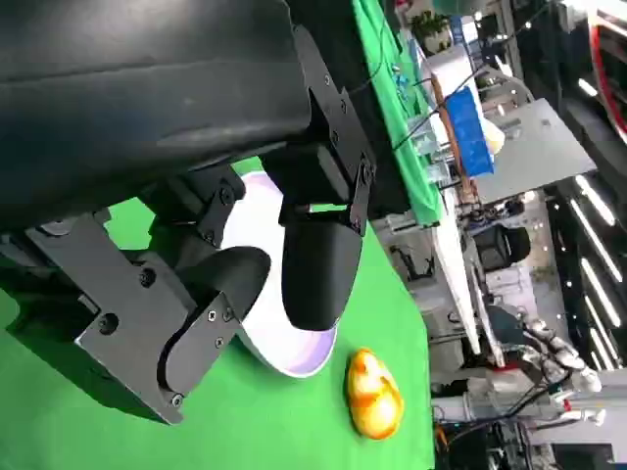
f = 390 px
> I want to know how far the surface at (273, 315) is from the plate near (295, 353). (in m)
about 0.04 meters
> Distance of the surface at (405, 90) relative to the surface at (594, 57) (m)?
about 5.37 meters
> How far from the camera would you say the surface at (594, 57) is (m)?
about 4.85 meters
